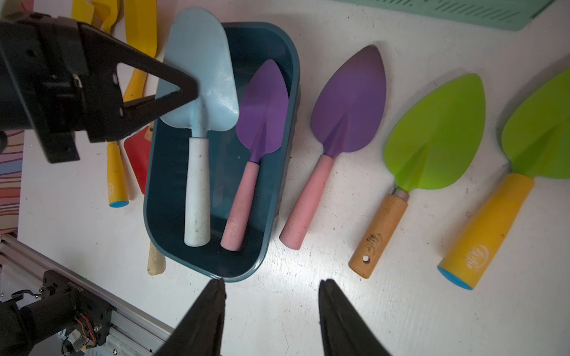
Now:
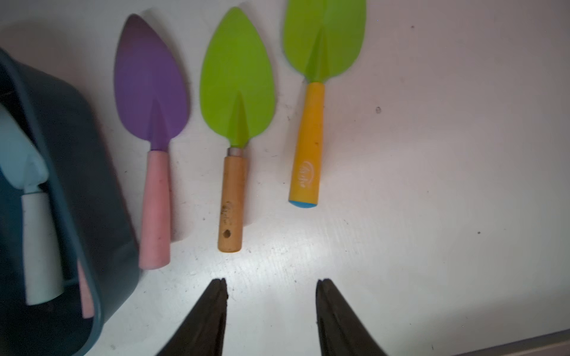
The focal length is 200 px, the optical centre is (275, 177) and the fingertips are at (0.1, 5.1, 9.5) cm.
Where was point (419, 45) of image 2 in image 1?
out of view
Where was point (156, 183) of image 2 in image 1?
[320, 183]
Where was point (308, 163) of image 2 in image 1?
[485, 249]
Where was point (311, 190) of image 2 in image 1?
[476, 275]
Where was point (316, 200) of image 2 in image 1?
[474, 286]
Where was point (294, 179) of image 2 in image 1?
[457, 252]
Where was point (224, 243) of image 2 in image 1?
[361, 266]
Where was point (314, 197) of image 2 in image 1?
[474, 282]
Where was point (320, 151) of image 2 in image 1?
[500, 244]
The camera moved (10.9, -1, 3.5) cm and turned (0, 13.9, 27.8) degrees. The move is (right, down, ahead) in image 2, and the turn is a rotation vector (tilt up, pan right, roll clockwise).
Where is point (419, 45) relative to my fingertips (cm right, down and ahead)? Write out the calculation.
Same point in image 1: out of view, so can't triangulate
Depth: about 18.8 cm
Right of the camera: about 13.6 cm
Down from the camera: about -11.6 cm
From the fingertips = (right, down, depth) - fingertips = (13.6, -11.6, 18.8) - (0.1, 5.1, 9.5) = (13.5, -16.7, 9.3) cm
If I closed now, would that point be between the fingertips? no
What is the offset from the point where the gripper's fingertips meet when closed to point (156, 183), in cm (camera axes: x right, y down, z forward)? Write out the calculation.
Same point in image 1: (320, 183)
Lens distortion: small
With the camera's turn undone = (320, 183) rotated by (0, -13.9, -27.8) degrees = (270, 173)
Disparity in x = 270 - 156 = 114 px
Pixels from centre = 270 - 275 = -5 px
Depth = (focal length * move right - pixels from centre * move ahead) / disparity = (200 * 10.9 - (-5) * 3.5) / 114 = (2180 - (-17.5)) / 114 = 2197.5 / 114 = 19.3 cm
Right of the camera = (x - centre x) * depth / focal length = (156 - 275) * 19.3 / 200 = -11.5 cm
Down from the camera = (y - centre y) * depth / focal length = (183 - 177) * 19.3 / 200 = 0.6 cm
From the fingertips = (right, down, depth) - fingertips = (-11.5, 0.6, 19.3) - (0.1, 5.1, 9.5) = (-11.6, -4.5, 9.8) cm
If I closed now, would that point be between the fingertips? no
